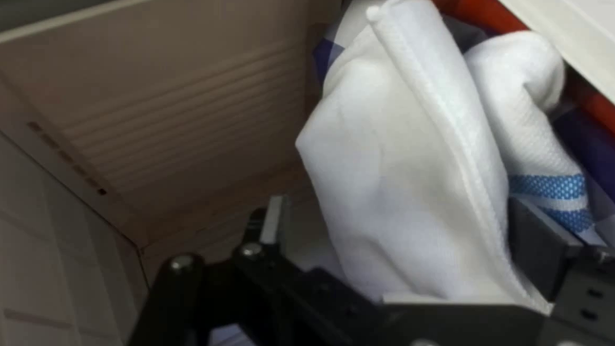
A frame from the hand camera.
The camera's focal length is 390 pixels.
Which is the more faraway one, the point at (561,155) or the point at (211,59)? The point at (211,59) is the farther one.
Range to the point at (545,194)? 14.9 cm or so.
Judging by depth only, is the point at (170,171) nearer to the viewer than the point at (119,96)? No.
Which is farther away in this picture, the point at (133,182) or the point at (548,260)? Probably the point at (133,182).
Please compute the straight-line distance between the point at (561,155) and the point at (545,194). That's roughly 1.7 cm.
